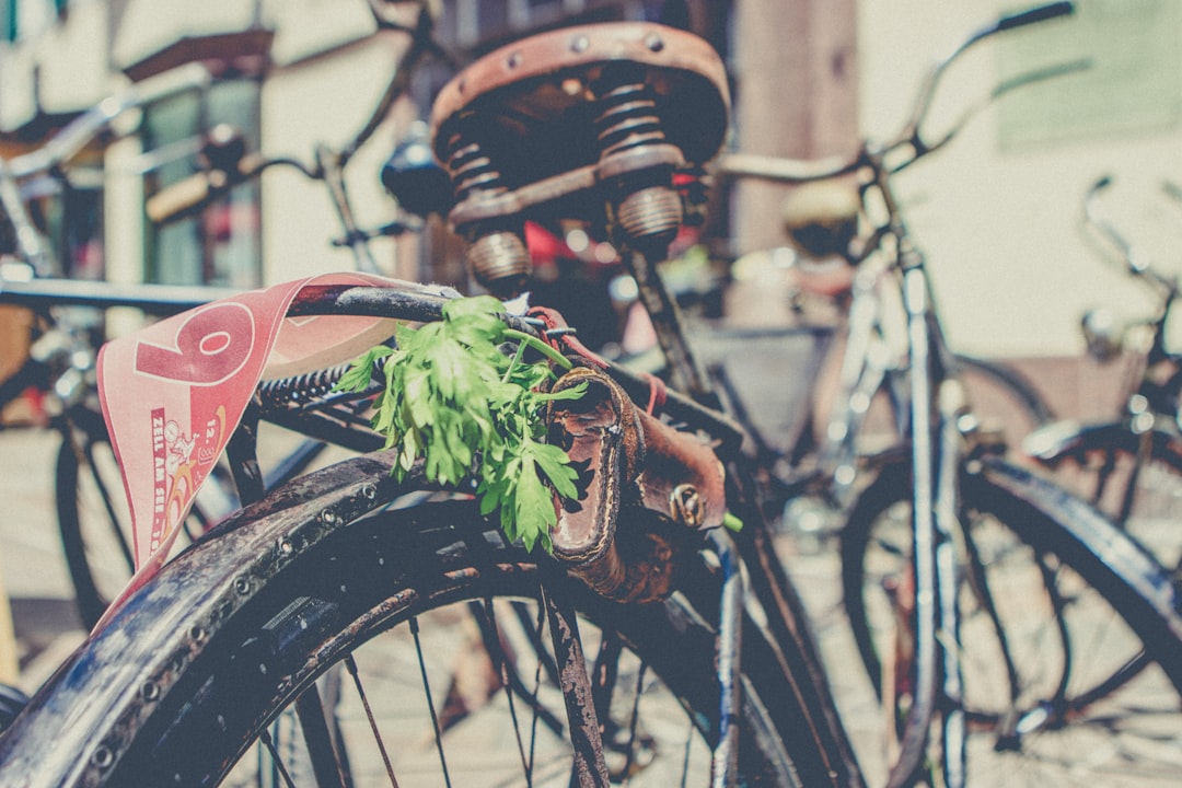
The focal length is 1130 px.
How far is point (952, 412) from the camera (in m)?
0.83
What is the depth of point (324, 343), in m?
0.55
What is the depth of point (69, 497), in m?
1.01
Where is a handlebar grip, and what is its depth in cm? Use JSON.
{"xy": [198, 190], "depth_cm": 97.2}
